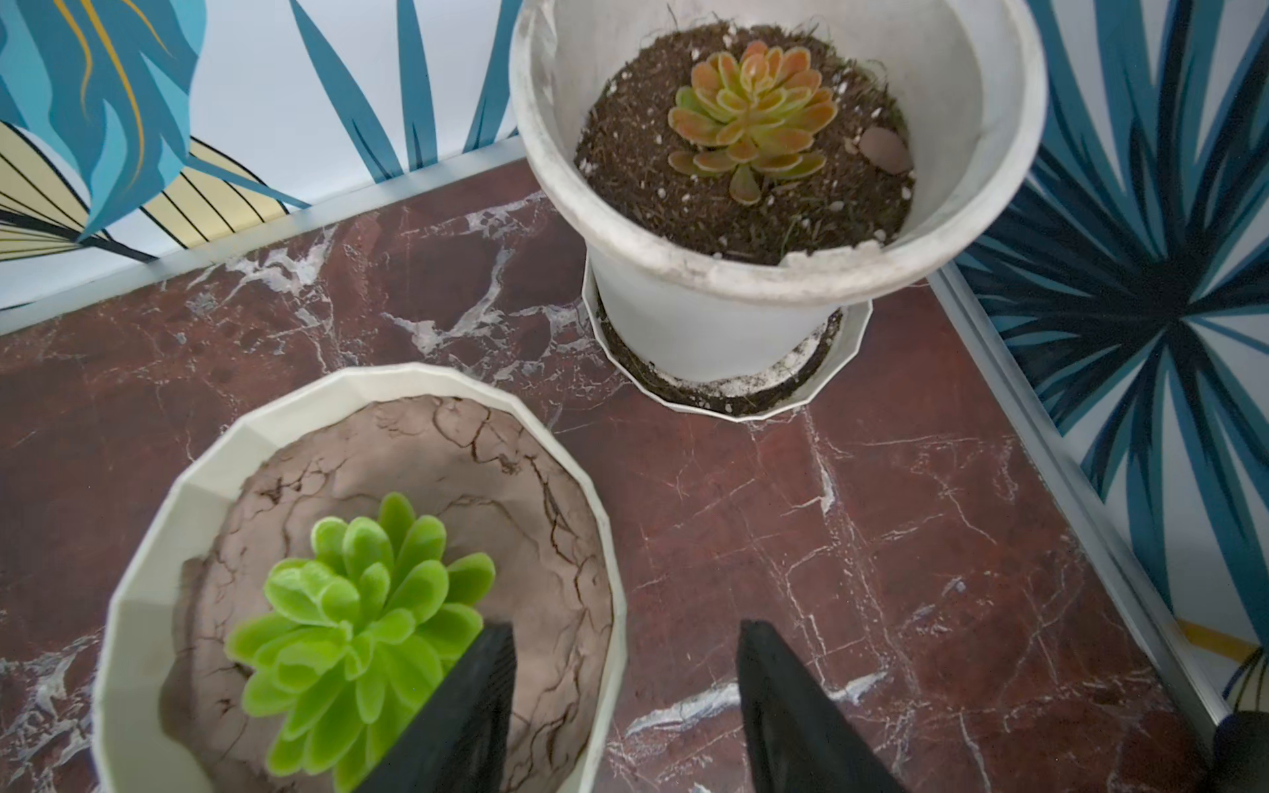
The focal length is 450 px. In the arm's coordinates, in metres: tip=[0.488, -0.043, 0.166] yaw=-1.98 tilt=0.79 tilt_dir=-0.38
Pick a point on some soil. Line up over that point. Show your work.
Soil: pixel (848, 205)
Where the gripper would land: (633, 591)
Offset right in the image ~ 0.084 m
Offset up in the image ~ 0.137 m
Image right, in the arm's axes = (cos(yaw), sin(yaw)) = (cos(-1.98), sin(-1.98)) = (-0.398, -0.917)
Image up, in the arm's axes = (-sin(yaw), cos(yaw)) = (0.917, -0.398)
Move = offset right * image right + offset up * image up = 0.084 * (-0.398, -0.917) + 0.137 * (0.917, -0.398) = (0.092, -0.132) m
Goal = tip + move = (0.488, -0.043) + (0.092, -0.132) = (0.580, -0.175) m
Distance to move = sqrt(0.092**2 + (-0.132)**2) = 0.161 m
Already lined up (within 0.02 m)? 0.161 >= 0.02, so no
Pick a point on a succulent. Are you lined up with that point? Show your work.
Succulent: pixel (372, 623)
Where the gripper would land: (633, 591)
Offset right in the image ~ -0.067 m
Offset up in the image ~ 0.001 m
Image right, in the arm's axes = (cos(yaw), sin(yaw)) = (cos(-1.98), sin(-1.98)) = (-0.398, -0.917)
Image up, in the arm's axes = (-sin(yaw), cos(yaw)) = (0.917, -0.398)
Move = offset right * image right + offset up * image up = -0.067 * (-0.398, -0.917) + 0.001 * (0.917, -0.398) = (0.028, 0.061) m
Goal = tip + move = (0.488, -0.043) + (0.028, 0.061) = (0.516, 0.018) m
Distance to move = sqrt(0.028**2 + 0.061**2) = 0.067 m
Lined up (within 0.02 m)? 0.067 >= 0.02, so no
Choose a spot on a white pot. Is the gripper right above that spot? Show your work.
White pot: pixel (936, 53)
Where the gripper would land: (633, 591)
Offset right in the image ~ 0.114 m
Offset up in the image ~ 0.182 m
Image right, in the arm's axes = (cos(yaw), sin(yaw)) = (cos(-1.98), sin(-1.98)) = (-0.398, -0.917)
Image up, in the arm's axes = (-sin(yaw), cos(yaw)) = (0.917, -0.398)
Move = offset right * image right + offset up * image up = 0.114 * (-0.398, -0.917) + 0.182 * (0.917, -0.398) = (0.122, -0.177) m
Goal = tip + move = (0.488, -0.043) + (0.122, -0.177) = (0.610, -0.220) m
Distance to move = sqrt(0.122**2 + (-0.177)**2) = 0.215 m
Lined up (within 0.02 m)? 0.215 >= 0.02, so no
